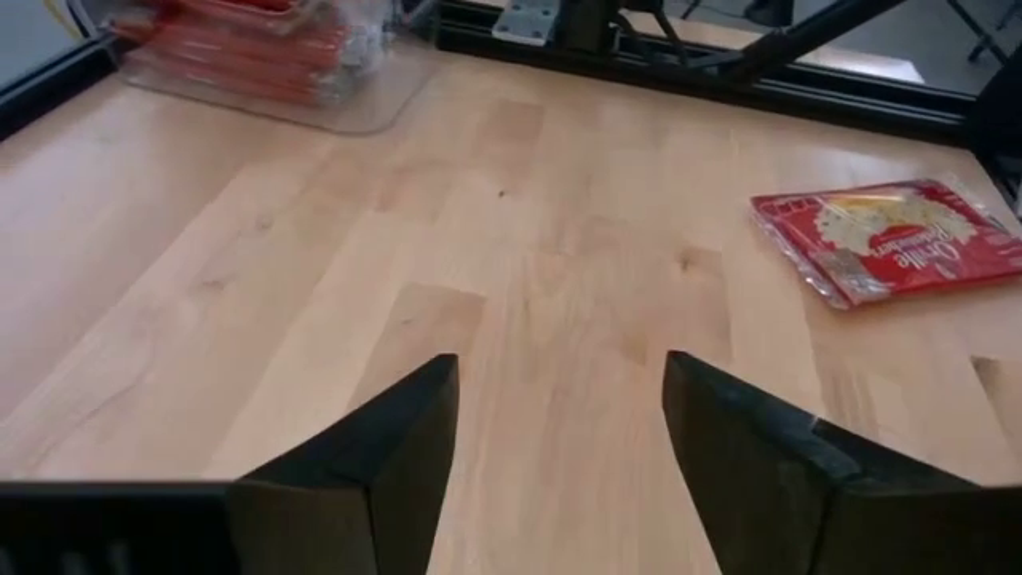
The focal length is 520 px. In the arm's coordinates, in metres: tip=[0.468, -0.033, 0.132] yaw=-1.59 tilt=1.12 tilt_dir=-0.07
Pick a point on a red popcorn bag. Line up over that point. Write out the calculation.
Red popcorn bag: at (888, 240)
Going straight down, the gripper lands at: (505, 573)
Gap right in the picture ≈ 0.244 m
Gap up in the picture ≈ 0.196 m
Picture right, in the arm's axes = (cos(yaw), sin(yaw)) = (cos(-1.59), sin(-1.59)) = (-0.019, -1.000)
Picture up, in the arm's axes = (-sin(yaw), cos(yaw)) = (1.000, -0.019)
Move = gap right · picture right + gap up · picture up = 0.244 · (-0.019, -1.000) + 0.196 · (1.000, -0.019) = (0.191, -0.248) m
Goal = tip + move = (0.468, -0.033) + (0.191, -0.248) = (0.659, -0.281) m
Length of the move = √(0.191² + (-0.248)²) = 0.313 m
Lined up already (within 0.02 m)? 0.313 ≥ 0.02, so no
